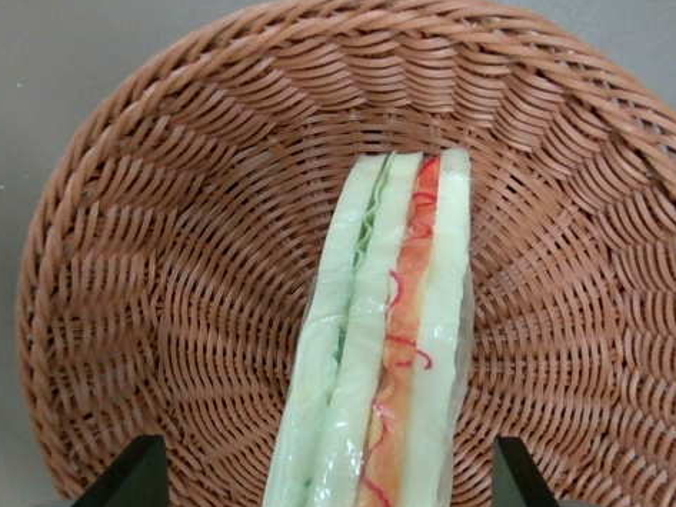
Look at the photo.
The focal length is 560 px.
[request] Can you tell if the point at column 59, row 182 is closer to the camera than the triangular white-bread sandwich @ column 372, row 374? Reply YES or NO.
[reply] NO
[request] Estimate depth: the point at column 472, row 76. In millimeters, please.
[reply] 202
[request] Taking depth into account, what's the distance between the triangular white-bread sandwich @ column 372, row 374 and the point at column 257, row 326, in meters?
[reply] 0.110
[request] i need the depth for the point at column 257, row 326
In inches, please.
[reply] 10.4
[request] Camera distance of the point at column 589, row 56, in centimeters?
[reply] 17.6
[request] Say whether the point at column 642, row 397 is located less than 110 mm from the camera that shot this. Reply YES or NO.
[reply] NO
